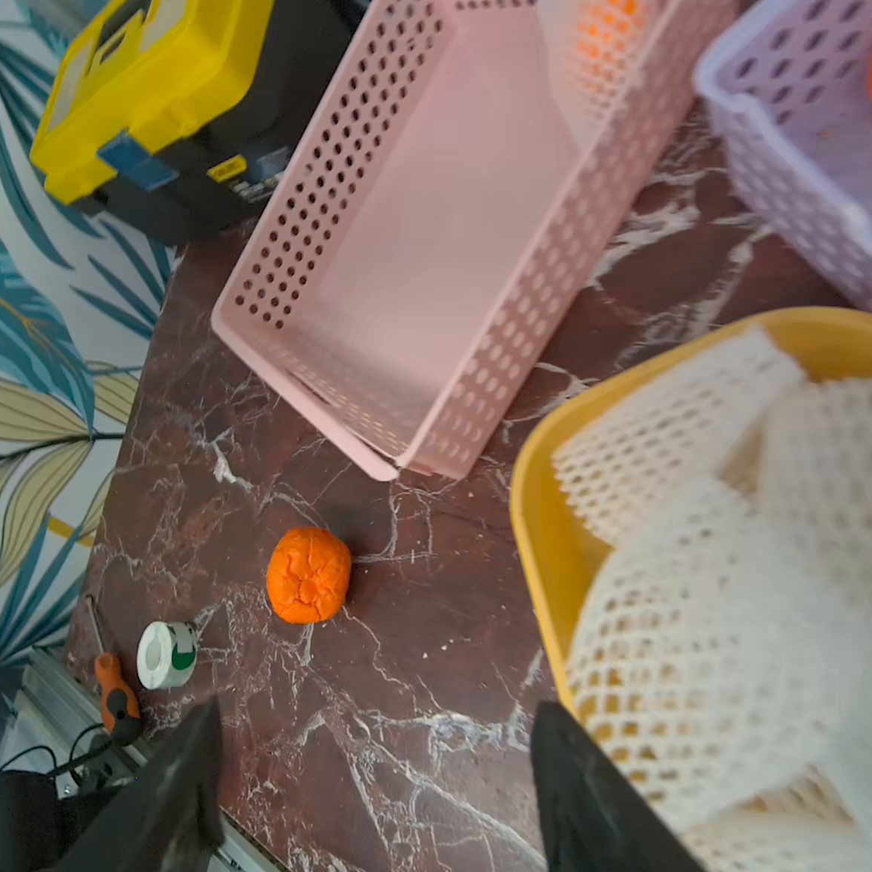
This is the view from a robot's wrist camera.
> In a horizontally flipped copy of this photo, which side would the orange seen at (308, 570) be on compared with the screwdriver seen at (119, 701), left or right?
Left
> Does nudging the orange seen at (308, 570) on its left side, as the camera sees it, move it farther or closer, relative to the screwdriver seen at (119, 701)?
Farther
